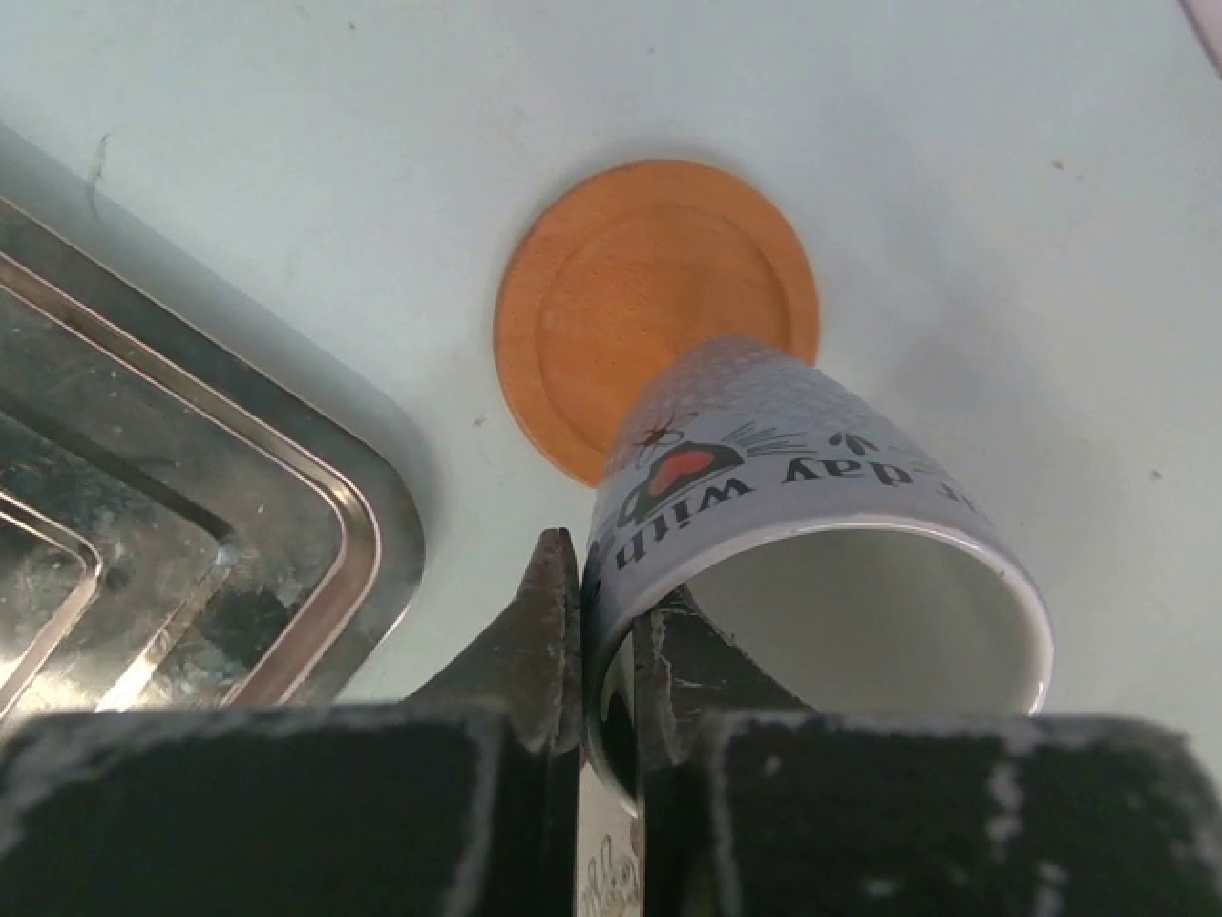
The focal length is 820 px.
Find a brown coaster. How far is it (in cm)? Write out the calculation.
Pixel: (661, 266)
Opposite edges: (500, 383), (785, 223)
Size in the image = √((785 − 500)² + (383 − 223)²) = 327 px
Actual size ≈ 8.7 cm
Depth = focal length × actual size ÷ size in the image = 820 × 8.7 ÷ 327 = 21.8 cm
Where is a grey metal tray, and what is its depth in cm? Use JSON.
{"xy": [115, 535], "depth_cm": 20.5}
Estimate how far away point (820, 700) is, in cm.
15.0
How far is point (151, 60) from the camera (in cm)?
17.8
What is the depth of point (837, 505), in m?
0.10
